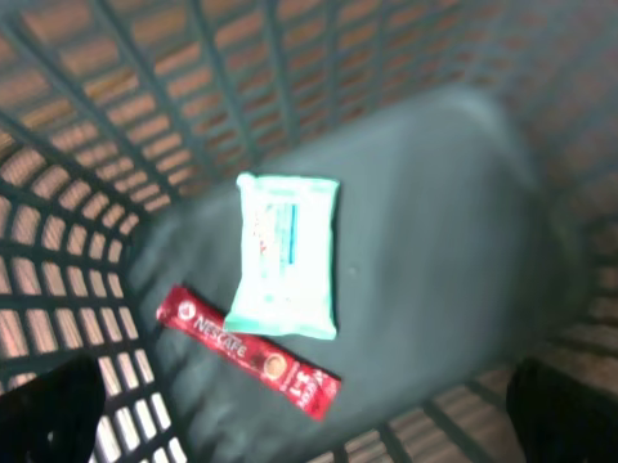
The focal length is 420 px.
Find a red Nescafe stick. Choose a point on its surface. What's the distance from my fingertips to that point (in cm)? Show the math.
Where the fingertips would meet: at (299, 379), depth: about 9.5 cm
Red Nescafe stick: at (249, 353), depth: about 32.7 cm
Ahead = object depth - fingertip depth = 32.7 - 9.5 = 23.2 cm
Right of the fingertips: about -4.2 cm
Down from the fingertips: about 6.1 cm
Total distance = sqrt(ahead^2 + right^2 + down^2) = sqrt(23.2^2 + (-4.2)^2 + 6.1^2) = 24.4 cm
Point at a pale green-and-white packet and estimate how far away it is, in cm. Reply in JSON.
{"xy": [289, 252], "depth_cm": 32.8}
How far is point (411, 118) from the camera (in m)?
0.38
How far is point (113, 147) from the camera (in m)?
0.26
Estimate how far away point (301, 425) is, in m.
0.32
